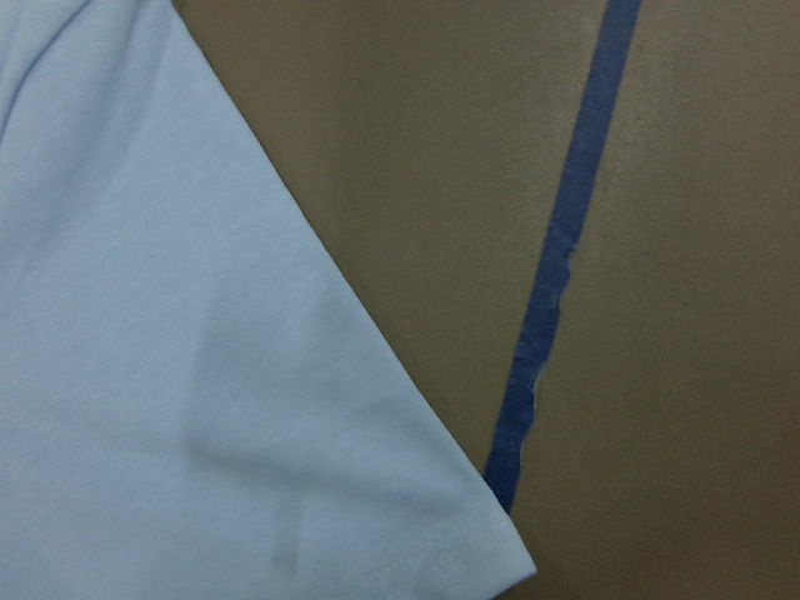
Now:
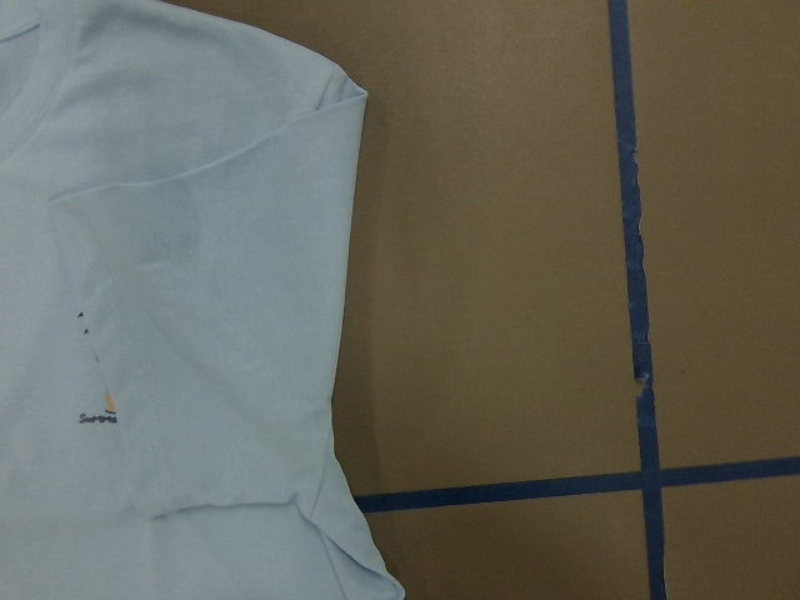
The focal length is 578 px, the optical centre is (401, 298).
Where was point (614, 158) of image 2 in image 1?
[535, 251]
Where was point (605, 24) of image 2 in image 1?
[592, 40]
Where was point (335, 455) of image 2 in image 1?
out of view
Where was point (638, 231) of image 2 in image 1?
[533, 387]
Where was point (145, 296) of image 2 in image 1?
out of view
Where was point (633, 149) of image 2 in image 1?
[571, 247]
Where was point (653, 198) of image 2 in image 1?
[578, 339]
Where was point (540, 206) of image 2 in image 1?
[387, 286]
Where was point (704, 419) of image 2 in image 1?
out of view
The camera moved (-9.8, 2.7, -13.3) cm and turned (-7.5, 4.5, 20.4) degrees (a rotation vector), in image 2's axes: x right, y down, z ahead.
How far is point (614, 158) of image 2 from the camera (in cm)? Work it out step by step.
Same point in image 1: (535, 251)
Lens distortion: small
Without the rotation = (535, 251) rotated by (7.5, -4.5, -20.4) degrees = (453, 140)
Parallax in x = 453 - 614 = -161 px
Pixels from centre = 453 - 401 = 52 px
Depth = (focal length · move right - pixels from centre · move ahead) / parallax = (578 · (-9.8) - 52 · (-13.3)) / (-161) = (-5664.4 - (-691.6)) / (-161) = -4972.8 / (-161) = 30.9 cm
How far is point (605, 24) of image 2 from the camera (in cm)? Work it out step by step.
Same point in image 1: (592, 40)
Lens distortion: small
Without the rotation = (592, 40) rotated by (7.5, -4.5, -20.4) degrees = (436, -97)
Parallax in x = 436 - 605 = -169 px
Pixels from centre = 436 - 401 = 35 px
Depth = (focal length · move right - pixels from centre · move ahead) / parallax = (578 · (-9.8) - 35 · (-13.3)) / (-169) = (-5664.4 - (-465.5)) / (-169) = -5198.9 / (-169) = 30.8 cm
